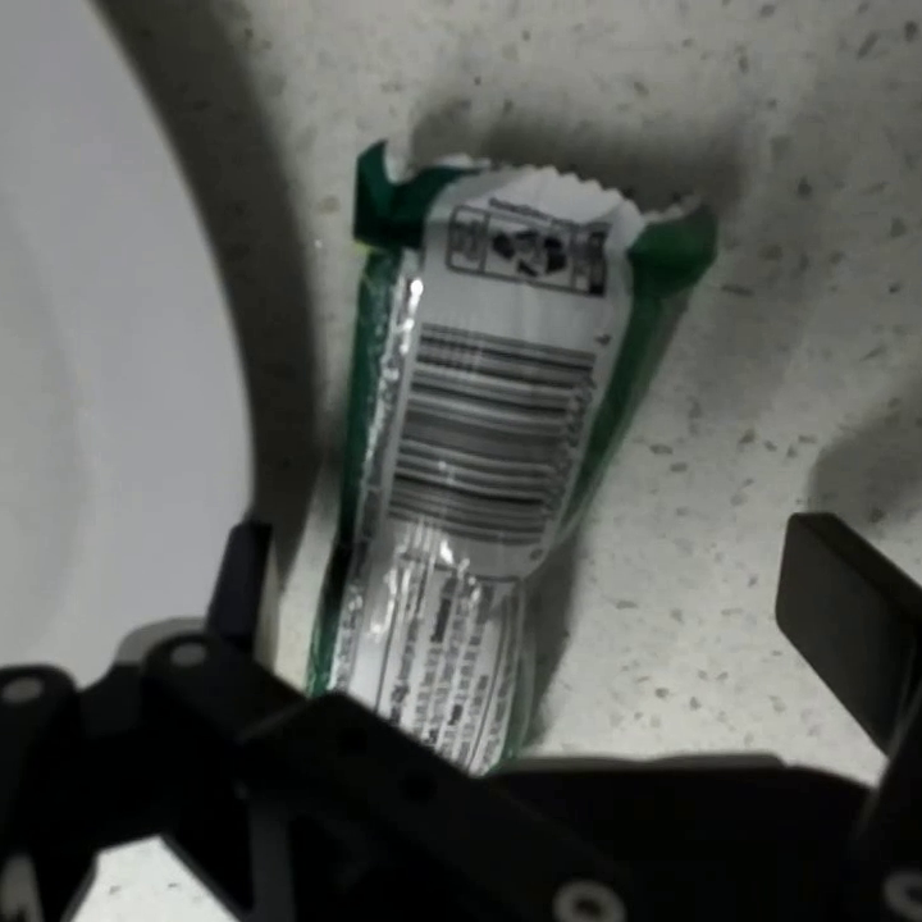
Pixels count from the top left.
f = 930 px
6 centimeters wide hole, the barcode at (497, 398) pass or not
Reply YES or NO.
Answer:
YES.
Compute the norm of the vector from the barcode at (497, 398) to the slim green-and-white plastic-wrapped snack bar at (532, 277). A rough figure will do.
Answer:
About 2 centimeters.
